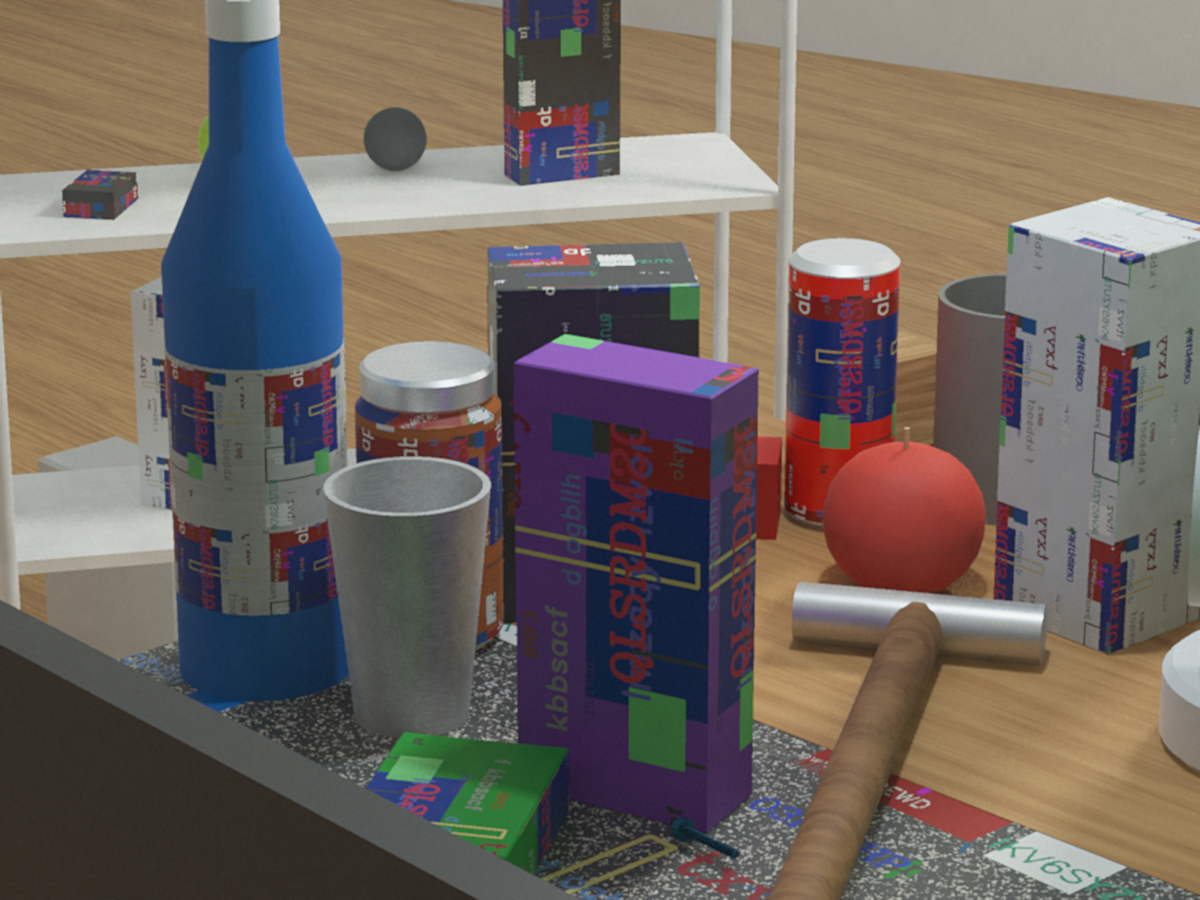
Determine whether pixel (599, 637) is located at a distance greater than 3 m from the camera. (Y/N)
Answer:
N
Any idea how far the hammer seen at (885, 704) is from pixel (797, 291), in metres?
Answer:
0.28 m
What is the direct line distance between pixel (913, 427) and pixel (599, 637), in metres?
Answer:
0.45 m
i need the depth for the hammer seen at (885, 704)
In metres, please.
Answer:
1.43 m
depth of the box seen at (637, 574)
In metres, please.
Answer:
1.35 m
